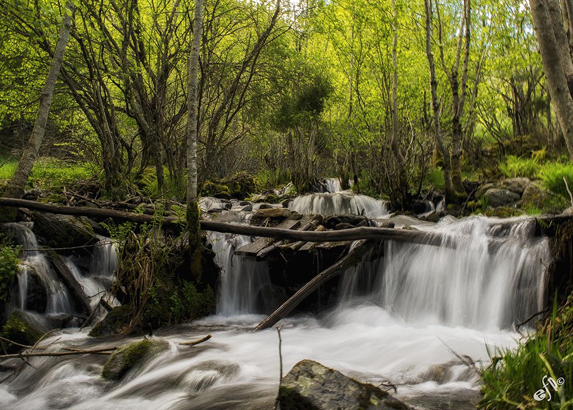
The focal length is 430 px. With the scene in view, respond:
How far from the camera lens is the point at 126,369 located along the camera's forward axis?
508 centimetres

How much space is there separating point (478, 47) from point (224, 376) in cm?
1482

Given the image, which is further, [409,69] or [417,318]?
[409,69]

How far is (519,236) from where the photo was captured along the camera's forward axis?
22.1ft

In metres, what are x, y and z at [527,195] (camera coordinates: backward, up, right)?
(-9.47, 0.22, 5.37)

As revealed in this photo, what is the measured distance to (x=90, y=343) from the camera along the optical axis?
6.14 metres

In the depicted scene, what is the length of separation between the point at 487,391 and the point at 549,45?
3568 millimetres

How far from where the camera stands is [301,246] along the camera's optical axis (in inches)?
316

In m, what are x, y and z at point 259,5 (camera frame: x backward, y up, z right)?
(-10.84, 5.07, -0.68)

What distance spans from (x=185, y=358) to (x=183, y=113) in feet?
26.9

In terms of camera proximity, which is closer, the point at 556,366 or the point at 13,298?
the point at 556,366

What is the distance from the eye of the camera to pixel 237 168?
2488cm

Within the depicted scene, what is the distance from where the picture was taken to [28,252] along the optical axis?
7.27 m

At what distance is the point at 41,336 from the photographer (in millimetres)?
6215

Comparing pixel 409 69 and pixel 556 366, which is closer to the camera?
pixel 556 366

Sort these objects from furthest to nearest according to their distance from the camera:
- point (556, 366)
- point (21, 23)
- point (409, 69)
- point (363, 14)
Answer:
point (409, 69) → point (363, 14) → point (21, 23) → point (556, 366)

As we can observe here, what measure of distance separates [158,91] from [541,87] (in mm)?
16302

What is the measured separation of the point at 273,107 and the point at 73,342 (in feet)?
30.3

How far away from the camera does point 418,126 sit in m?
14.8

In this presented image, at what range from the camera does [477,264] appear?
6.82 meters

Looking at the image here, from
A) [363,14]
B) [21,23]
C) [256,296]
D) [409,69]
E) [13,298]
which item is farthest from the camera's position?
[409,69]

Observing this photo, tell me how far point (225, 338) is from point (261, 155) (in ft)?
57.7

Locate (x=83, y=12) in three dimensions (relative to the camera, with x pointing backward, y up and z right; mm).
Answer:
(-10789, 4873, -5143)
